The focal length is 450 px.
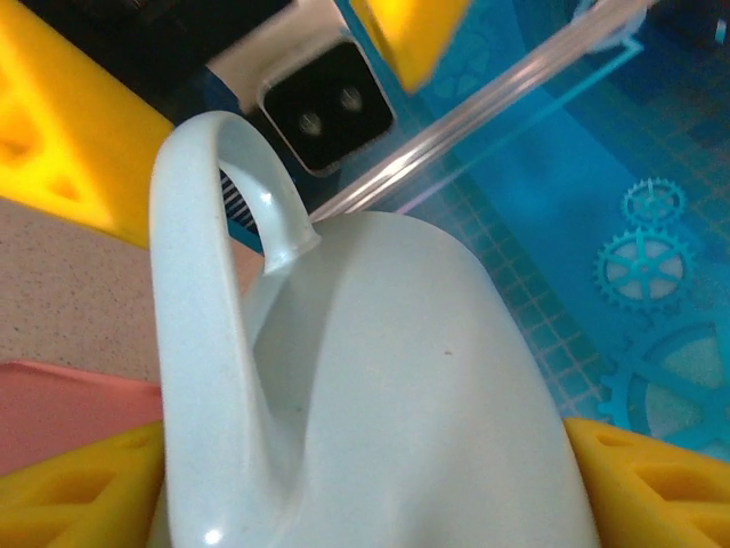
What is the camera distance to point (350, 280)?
3.26 inches

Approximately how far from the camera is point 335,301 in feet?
0.258

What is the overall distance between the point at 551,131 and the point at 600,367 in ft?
1.335

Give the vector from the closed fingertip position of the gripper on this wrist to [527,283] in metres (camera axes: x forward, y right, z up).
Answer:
(0.589, 0.245, 0.027)

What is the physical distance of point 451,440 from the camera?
6.4 centimetres

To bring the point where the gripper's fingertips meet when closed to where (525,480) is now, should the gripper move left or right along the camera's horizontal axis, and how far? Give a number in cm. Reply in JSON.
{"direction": "right", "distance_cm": 2.2}

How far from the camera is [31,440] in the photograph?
0.330 meters

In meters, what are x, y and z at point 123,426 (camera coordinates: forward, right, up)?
(0.401, -0.220, -0.134)

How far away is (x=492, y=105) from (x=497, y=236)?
0.262 metres

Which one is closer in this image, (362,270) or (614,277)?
(362,270)

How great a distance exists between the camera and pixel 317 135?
17.6cm

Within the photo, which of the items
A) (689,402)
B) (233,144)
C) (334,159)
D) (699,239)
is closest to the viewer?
(233,144)

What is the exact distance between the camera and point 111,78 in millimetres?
107

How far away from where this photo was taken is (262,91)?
16.2 centimetres

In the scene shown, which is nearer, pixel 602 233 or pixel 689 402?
pixel 689 402

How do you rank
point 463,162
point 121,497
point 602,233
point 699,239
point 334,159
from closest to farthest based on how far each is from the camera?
point 121,497 → point 334,159 → point 699,239 → point 602,233 → point 463,162

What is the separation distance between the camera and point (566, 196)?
705 millimetres

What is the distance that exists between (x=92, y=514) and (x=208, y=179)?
5.1 cm

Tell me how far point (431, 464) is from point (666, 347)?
2.061 ft

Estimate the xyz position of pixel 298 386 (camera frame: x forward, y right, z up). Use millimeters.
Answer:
(68, -10, -16)

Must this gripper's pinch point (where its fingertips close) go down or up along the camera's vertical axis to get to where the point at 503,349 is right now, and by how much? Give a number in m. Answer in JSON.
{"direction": "up", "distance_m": 0.022}

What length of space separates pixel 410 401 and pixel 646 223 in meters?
0.696

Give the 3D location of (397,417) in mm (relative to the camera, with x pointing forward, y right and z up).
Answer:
(64, 4, -20)

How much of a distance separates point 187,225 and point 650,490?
8.0 cm

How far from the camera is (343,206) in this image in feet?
2.934

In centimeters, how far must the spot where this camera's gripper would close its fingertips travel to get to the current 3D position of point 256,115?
12.9

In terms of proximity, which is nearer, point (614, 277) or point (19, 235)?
point (19, 235)
